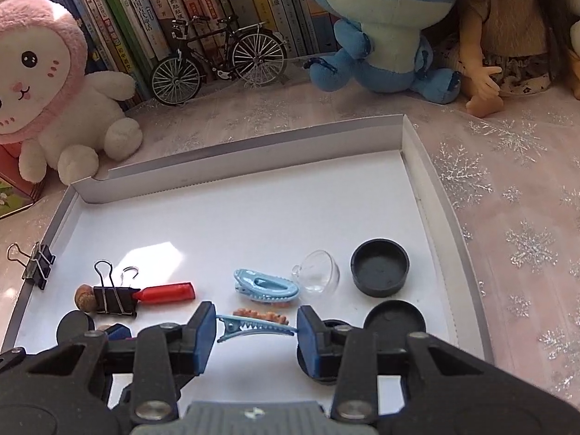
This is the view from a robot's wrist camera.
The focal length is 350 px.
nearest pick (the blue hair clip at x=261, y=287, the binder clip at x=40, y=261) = blue hair clip
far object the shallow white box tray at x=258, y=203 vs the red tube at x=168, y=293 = shallow white box tray
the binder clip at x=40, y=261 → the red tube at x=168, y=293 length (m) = 0.13
